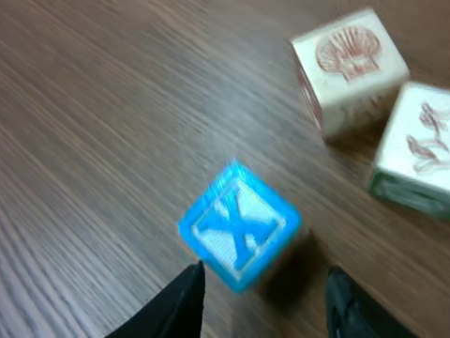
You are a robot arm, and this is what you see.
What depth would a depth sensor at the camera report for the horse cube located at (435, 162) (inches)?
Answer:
3 inches
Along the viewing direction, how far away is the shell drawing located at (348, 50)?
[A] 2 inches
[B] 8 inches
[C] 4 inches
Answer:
C
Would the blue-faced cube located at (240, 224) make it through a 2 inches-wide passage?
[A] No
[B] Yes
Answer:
B
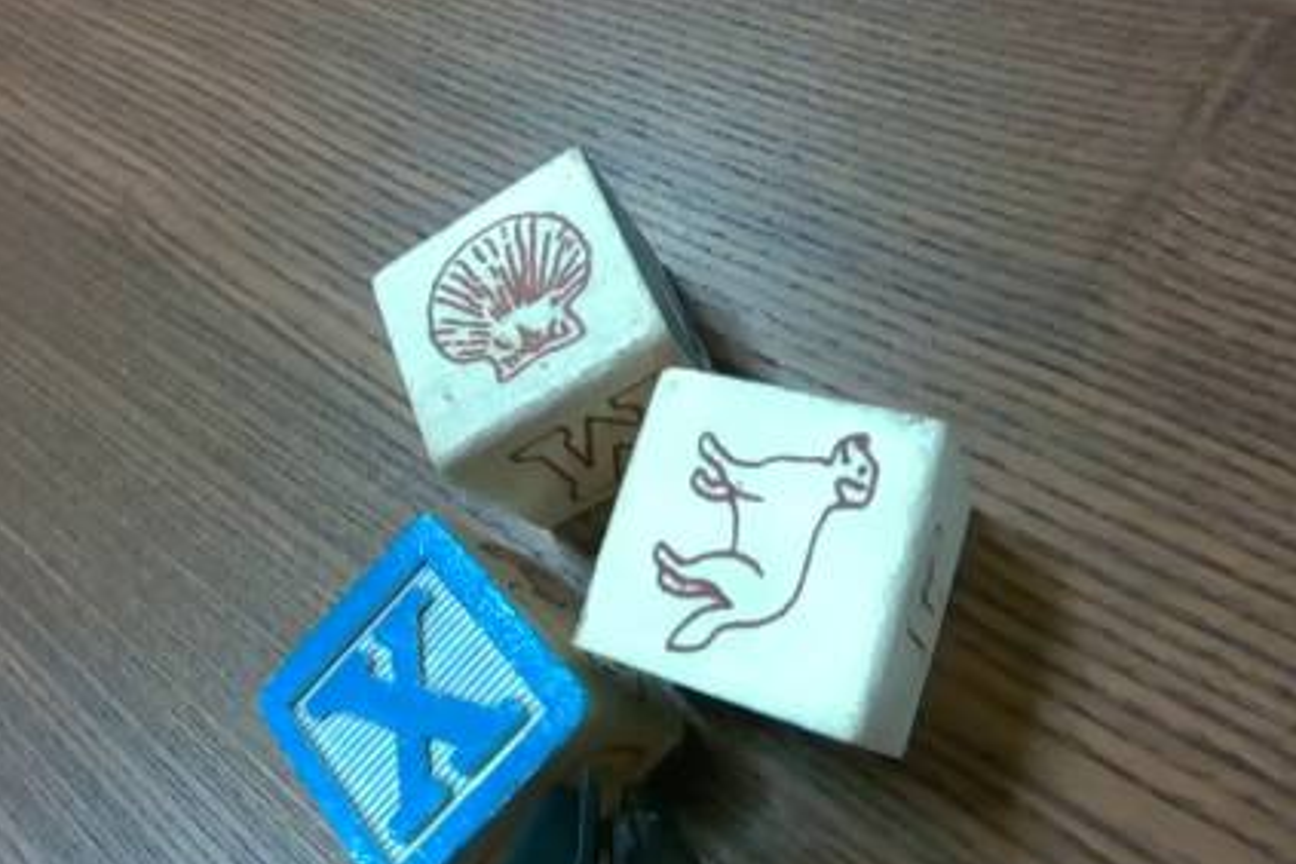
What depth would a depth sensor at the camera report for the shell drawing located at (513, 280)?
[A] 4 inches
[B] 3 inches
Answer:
A
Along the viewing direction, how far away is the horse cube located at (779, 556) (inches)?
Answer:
4 inches
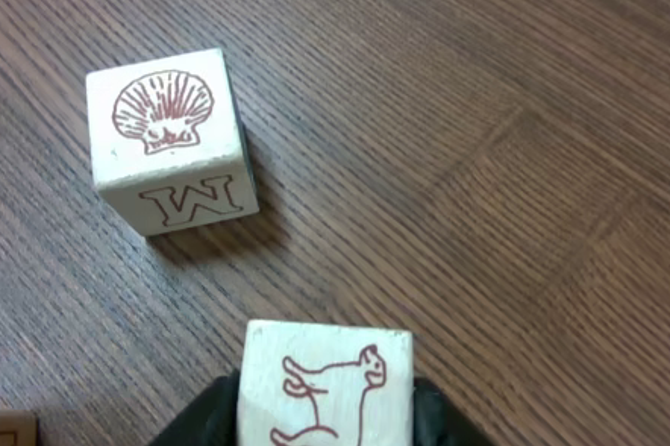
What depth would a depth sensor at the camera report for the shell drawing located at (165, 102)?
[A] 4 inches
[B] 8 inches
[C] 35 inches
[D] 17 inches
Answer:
A
